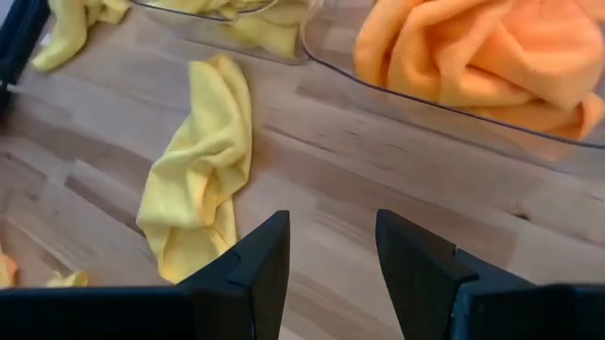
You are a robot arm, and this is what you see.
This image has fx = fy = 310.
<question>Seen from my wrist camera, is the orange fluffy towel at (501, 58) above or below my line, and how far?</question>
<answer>Up 5.5cm.</answer>
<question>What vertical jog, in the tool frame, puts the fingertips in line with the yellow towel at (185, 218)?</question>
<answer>Down 10.5cm.</answer>
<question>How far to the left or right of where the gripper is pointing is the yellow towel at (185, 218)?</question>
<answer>Left 14.0cm.</answer>
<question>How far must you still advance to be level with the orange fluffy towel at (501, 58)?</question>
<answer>12.4cm.</answer>
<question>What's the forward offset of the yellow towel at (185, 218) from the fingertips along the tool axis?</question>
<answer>18.7cm.</answer>
